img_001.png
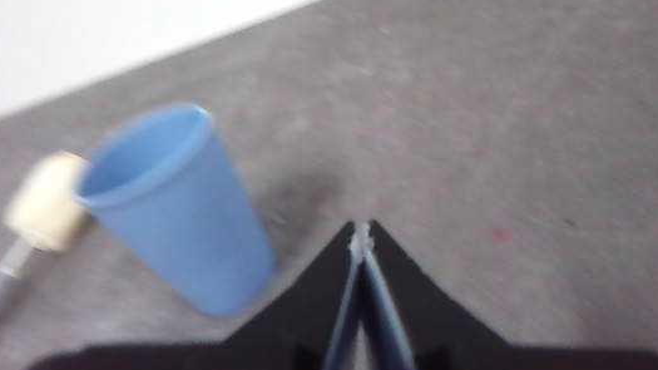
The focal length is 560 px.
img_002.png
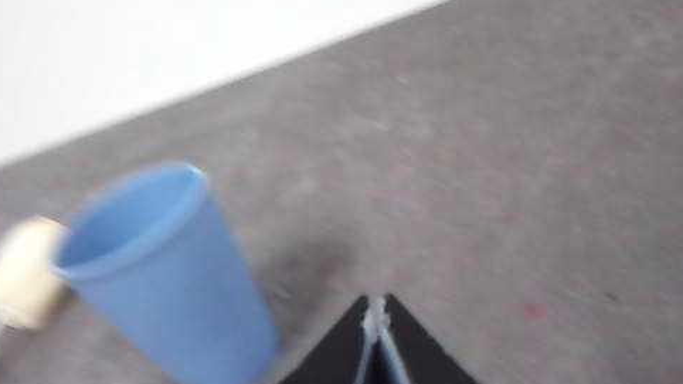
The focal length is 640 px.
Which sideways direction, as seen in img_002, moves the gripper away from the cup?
right
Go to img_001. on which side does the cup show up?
left
